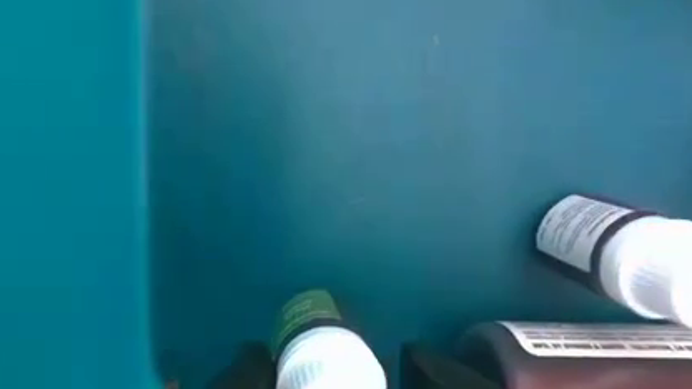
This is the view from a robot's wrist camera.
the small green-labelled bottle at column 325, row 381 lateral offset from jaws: 0.4 cm to the left
